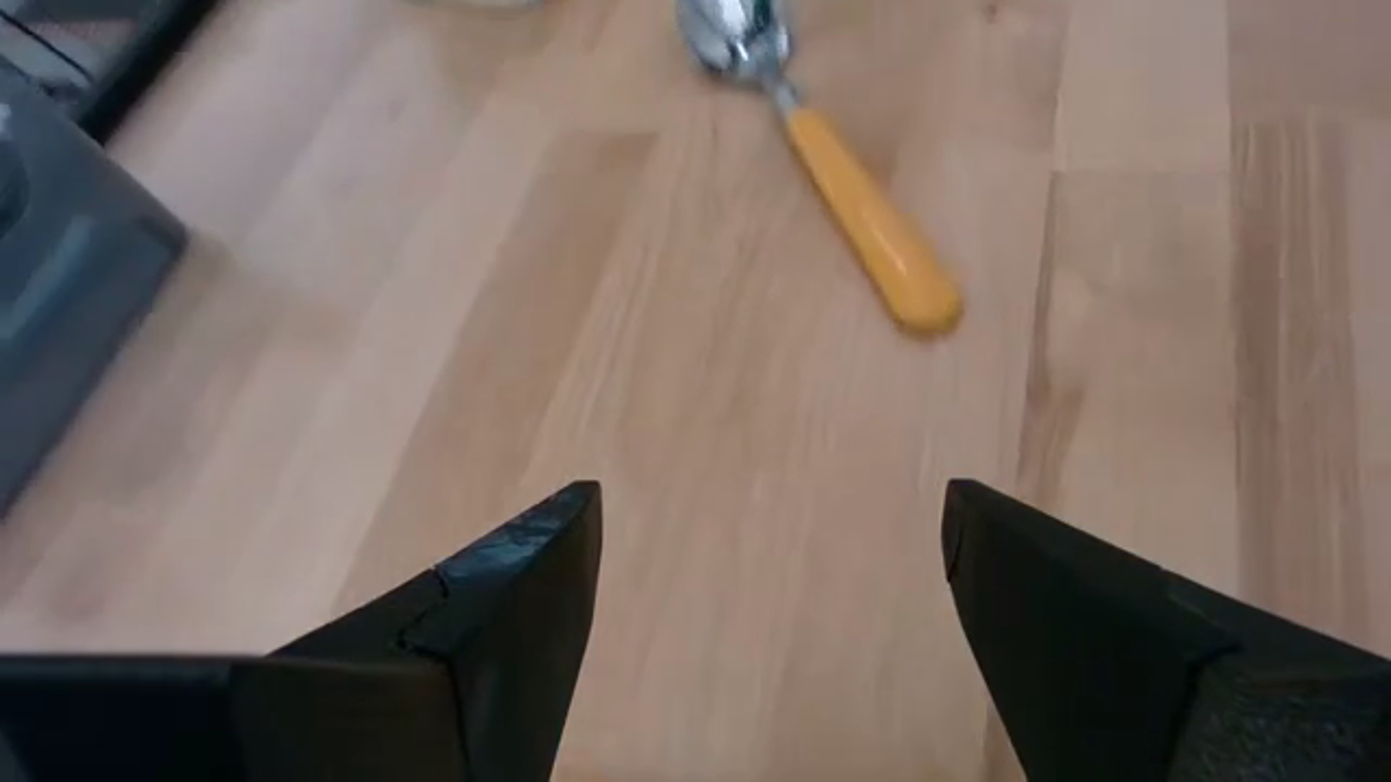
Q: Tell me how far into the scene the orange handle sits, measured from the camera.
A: 19.9 centimeters
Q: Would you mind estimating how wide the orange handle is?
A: 1.6 centimeters
